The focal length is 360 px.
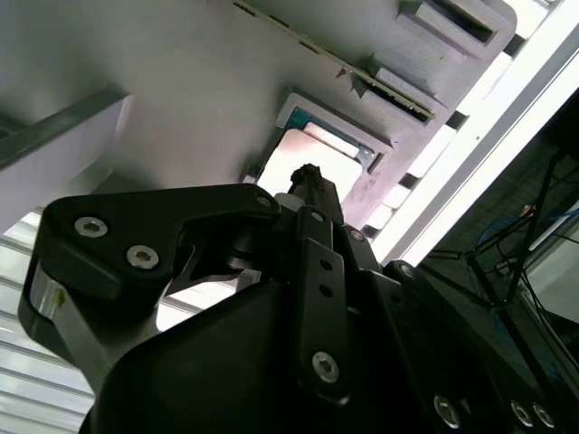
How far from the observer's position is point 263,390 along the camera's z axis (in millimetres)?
64

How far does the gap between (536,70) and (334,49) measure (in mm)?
98

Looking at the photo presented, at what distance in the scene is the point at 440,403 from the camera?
0.221 ft

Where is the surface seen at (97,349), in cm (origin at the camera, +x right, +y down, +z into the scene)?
(-3.6, 2.5, 6.7)

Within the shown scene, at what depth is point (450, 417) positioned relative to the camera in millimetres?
65

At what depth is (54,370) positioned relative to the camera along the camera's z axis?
1.028ft

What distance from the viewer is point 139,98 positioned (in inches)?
6.97

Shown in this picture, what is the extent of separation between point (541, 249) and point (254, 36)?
1.239 metres

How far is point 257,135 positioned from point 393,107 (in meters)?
0.069

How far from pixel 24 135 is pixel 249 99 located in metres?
0.094

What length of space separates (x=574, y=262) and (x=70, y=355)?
138.8 centimetres

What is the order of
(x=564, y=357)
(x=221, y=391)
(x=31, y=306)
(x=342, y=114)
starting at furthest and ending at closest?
(x=564, y=357) → (x=342, y=114) → (x=31, y=306) → (x=221, y=391)

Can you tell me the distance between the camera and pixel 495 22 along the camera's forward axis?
13.3 centimetres

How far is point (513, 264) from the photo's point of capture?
1.197 meters

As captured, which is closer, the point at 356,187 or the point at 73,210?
the point at 73,210

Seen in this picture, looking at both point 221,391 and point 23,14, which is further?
point 23,14

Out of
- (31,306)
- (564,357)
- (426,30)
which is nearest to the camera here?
(31,306)

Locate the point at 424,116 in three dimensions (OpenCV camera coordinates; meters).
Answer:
(0.059, -0.042, 0.153)

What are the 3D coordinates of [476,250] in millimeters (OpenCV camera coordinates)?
(577, 113, 1094)

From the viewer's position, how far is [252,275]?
11.7 cm

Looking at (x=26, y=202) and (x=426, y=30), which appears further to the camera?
(x=426, y=30)

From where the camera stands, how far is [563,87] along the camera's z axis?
17.2 centimetres

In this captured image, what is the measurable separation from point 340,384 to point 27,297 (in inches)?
2.86
